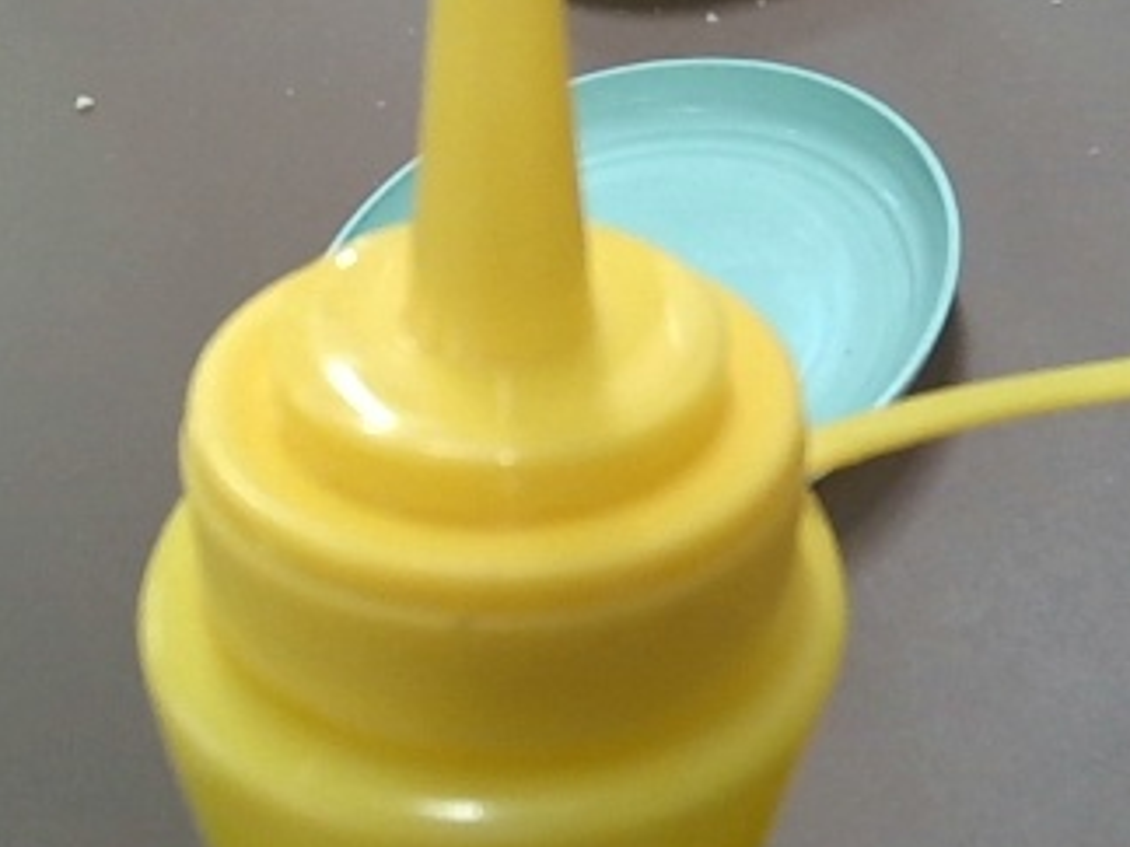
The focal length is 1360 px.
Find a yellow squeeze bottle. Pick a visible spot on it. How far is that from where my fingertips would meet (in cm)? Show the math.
Where the fingertips would meet: at (528, 824), depth ≈ 16.4 cm
Yellow squeeze bottle: at (495, 579), depth ≈ 7.7 cm
Ahead = object depth - fingertip depth = 7.7 - 16.4 = -8.7 cm
Right of the fingertips ≈ 0.4 cm
Down from the fingertips ≈ -4.6 cm
Straight-line distance = sqrt(ahead^2 + right^2 + down^2) = sqrt((-8.7)^2 + 0.4^2 + (-4.6)^2) = 9.8 cm
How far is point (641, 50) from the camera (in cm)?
51.5
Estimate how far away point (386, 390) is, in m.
0.08
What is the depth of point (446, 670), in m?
0.08
